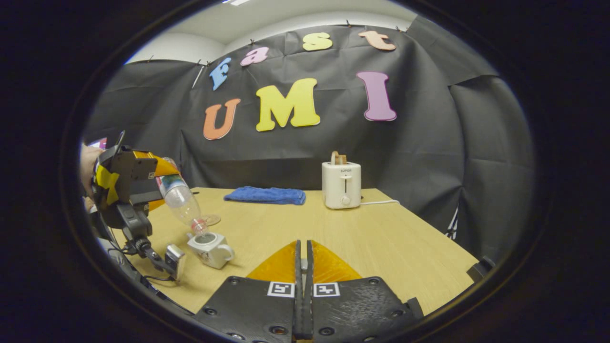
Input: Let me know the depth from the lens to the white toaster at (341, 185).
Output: About 485 millimeters.
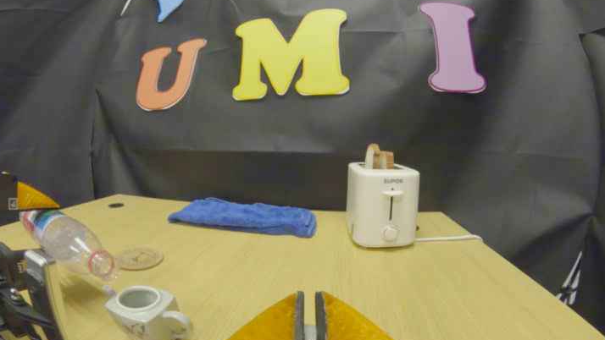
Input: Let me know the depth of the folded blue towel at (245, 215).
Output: About 648 millimeters.
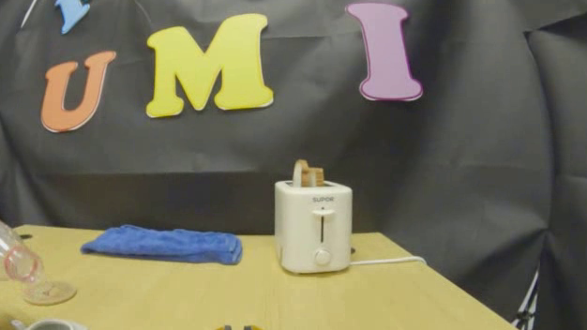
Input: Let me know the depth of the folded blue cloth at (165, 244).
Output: About 581 millimeters.
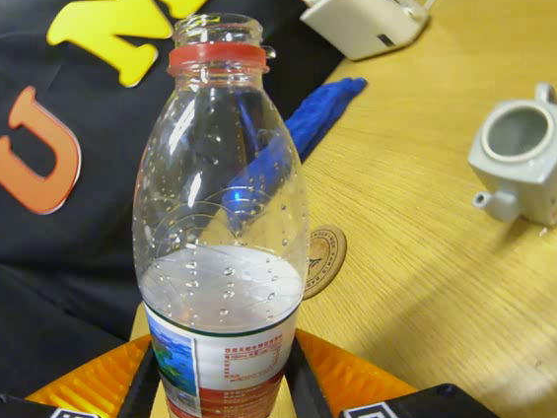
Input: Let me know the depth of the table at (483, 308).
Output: About 156 millimeters.
